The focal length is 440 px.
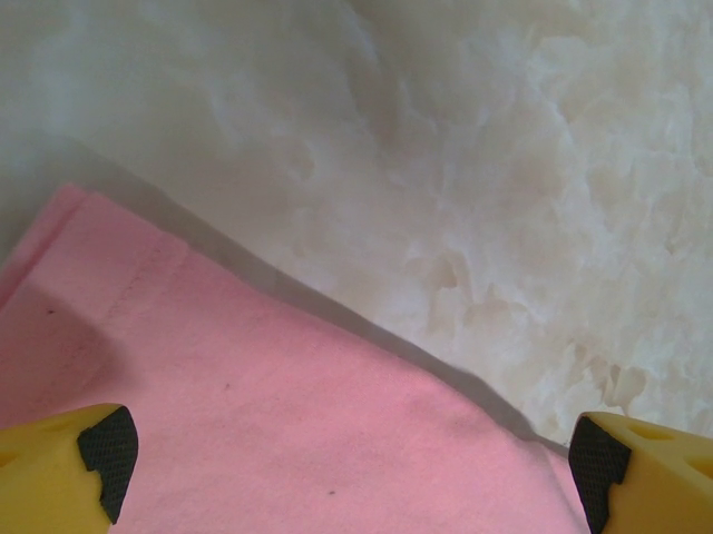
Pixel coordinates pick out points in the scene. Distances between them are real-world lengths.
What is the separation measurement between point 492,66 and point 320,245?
84 millimetres

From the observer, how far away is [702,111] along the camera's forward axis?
0.680 feet

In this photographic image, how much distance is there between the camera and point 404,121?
0.135 meters

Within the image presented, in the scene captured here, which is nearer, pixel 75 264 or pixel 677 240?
pixel 75 264

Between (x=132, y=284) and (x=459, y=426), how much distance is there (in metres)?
0.135

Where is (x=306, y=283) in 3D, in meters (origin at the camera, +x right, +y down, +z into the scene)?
(-0.013, 0.004, 0.132)

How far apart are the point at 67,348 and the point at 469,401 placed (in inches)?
5.57

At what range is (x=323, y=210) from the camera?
12.9 cm

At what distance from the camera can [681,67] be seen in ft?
0.630

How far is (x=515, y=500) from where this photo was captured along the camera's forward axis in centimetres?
20.8

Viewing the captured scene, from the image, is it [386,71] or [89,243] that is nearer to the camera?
[89,243]

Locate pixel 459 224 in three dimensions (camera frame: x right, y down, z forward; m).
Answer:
(0.039, -0.016, 0.154)

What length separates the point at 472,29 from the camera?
0.456 ft

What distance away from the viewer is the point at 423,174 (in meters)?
0.143

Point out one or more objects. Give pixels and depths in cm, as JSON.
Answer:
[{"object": "pink t-shirt", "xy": [335, 423], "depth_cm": 14.8}, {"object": "mottled cream table", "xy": [501, 167], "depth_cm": 15.7}]

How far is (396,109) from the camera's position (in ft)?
0.435

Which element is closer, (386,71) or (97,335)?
(97,335)

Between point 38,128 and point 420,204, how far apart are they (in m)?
0.105
